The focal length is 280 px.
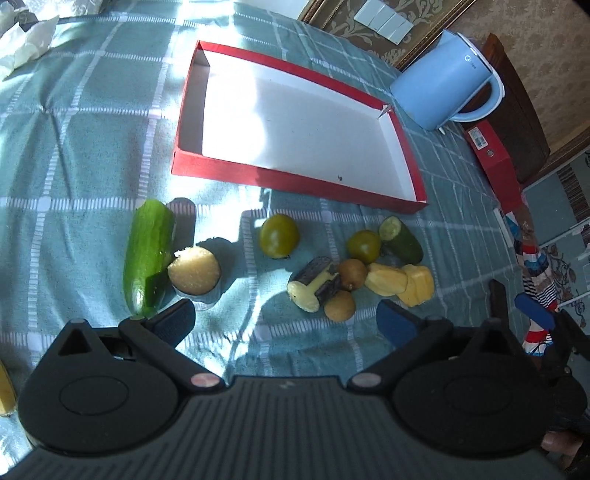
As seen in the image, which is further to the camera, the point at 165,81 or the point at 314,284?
the point at 165,81

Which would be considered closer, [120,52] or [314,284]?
[314,284]

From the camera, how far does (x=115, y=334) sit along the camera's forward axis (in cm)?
8.2

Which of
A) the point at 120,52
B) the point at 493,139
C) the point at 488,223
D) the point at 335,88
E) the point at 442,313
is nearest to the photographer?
the point at 120,52

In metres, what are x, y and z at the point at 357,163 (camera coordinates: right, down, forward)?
(0.094, -0.092, 0.342)

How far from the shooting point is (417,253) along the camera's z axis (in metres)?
0.30

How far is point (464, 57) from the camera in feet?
1.24

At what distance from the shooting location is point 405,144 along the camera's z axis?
37.2 centimetres

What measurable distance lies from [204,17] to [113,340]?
479mm

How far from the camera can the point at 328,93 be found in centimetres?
36.5

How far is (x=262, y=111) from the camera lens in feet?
0.97

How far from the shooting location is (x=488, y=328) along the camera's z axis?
0.240ft

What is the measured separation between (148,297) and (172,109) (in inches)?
7.55

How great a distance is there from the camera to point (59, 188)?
16.5cm

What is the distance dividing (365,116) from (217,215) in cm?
30.9

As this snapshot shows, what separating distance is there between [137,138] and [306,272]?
0.19 meters

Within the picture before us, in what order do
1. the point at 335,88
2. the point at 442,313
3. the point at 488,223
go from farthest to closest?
1. the point at 488,223
2. the point at 335,88
3. the point at 442,313

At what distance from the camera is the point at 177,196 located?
216 millimetres

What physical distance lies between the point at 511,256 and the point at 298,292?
72.3 centimetres

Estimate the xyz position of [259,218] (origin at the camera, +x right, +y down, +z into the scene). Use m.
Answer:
(-0.024, -0.014, 0.245)

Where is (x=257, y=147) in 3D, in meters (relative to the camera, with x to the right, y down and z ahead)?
(-0.029, -0.089, 0.272)

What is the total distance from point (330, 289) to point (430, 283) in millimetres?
139

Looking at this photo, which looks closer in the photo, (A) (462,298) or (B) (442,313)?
(B) (442,313)
